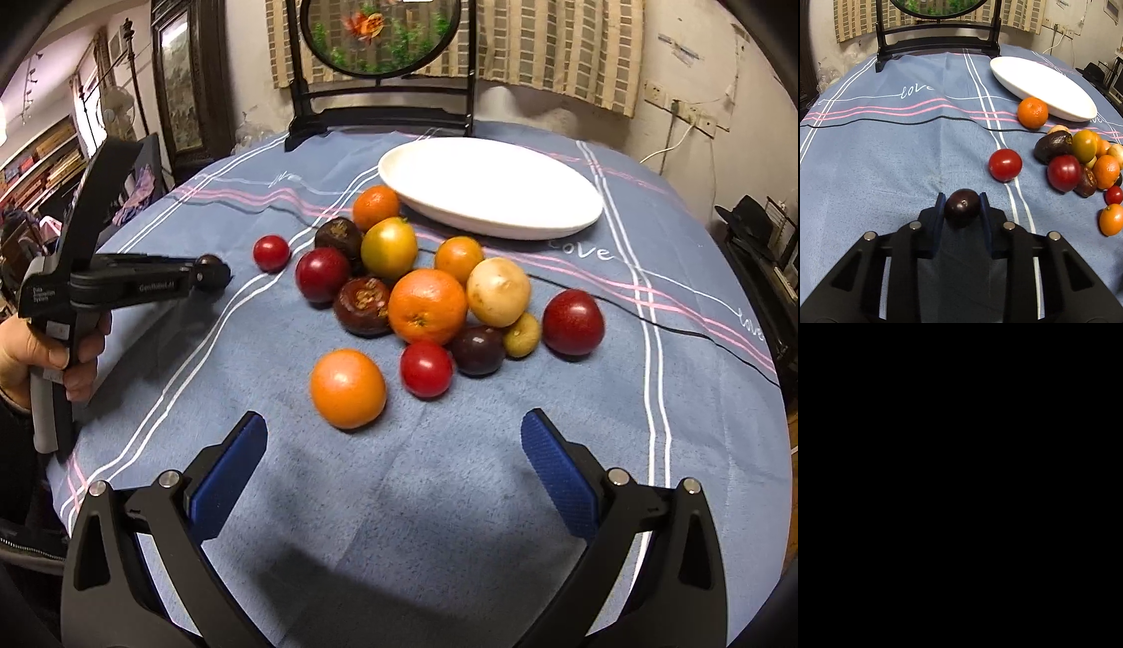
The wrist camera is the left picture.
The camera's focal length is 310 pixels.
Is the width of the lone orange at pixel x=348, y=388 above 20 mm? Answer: Yes.
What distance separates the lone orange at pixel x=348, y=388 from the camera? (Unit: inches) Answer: 5.3 in.
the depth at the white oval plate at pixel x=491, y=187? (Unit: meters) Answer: 0.325 m.
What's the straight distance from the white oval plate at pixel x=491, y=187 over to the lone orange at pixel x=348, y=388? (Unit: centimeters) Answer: 30.2 cm.
